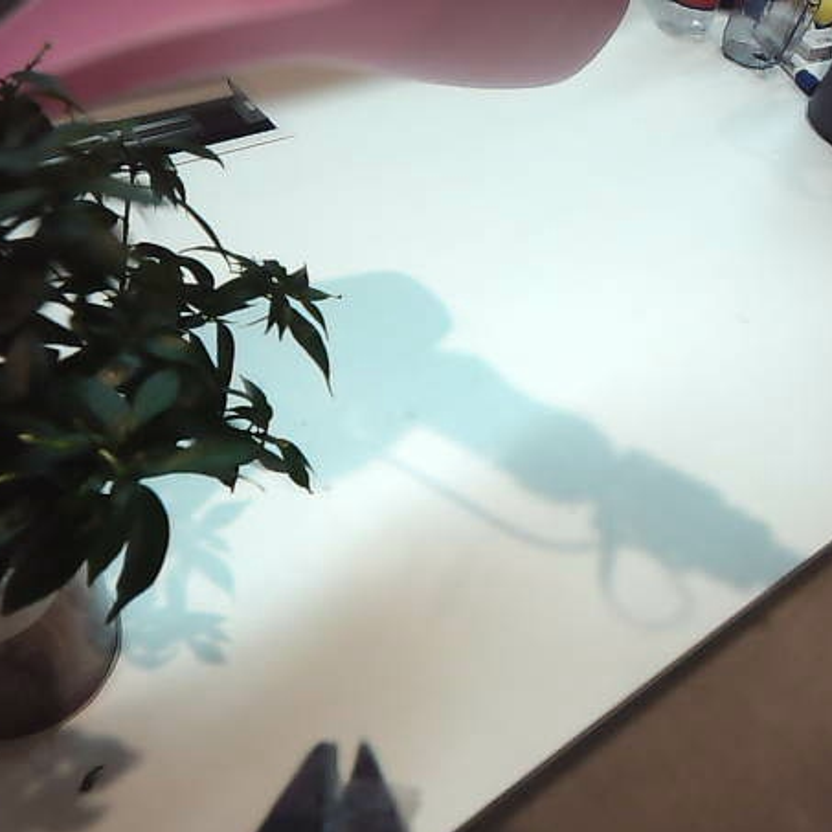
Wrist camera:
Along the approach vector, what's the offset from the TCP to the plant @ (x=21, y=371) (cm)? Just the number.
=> 16.3
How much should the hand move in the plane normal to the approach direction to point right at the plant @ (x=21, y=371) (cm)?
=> left 11.3; down 2.3
